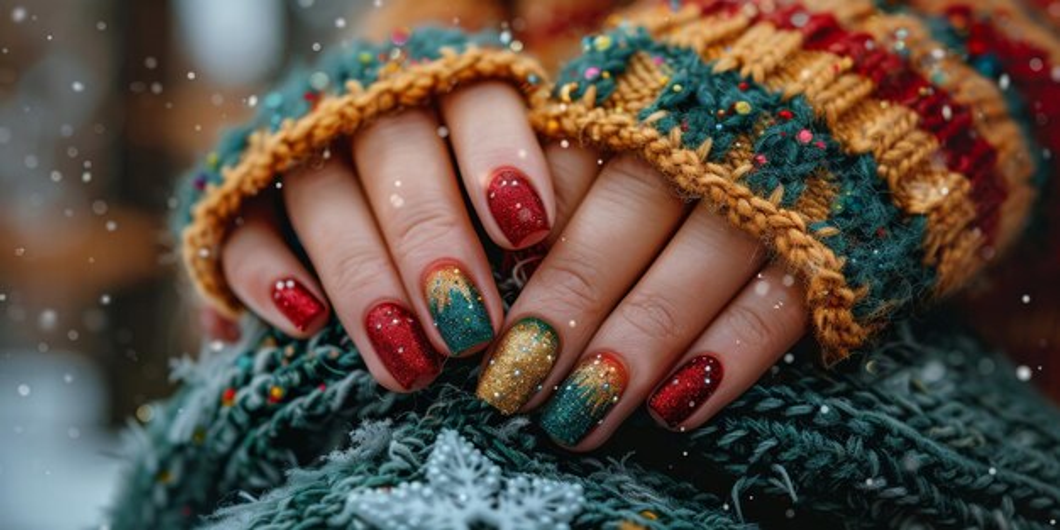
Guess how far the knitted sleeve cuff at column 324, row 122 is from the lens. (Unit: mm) 305 millimeters
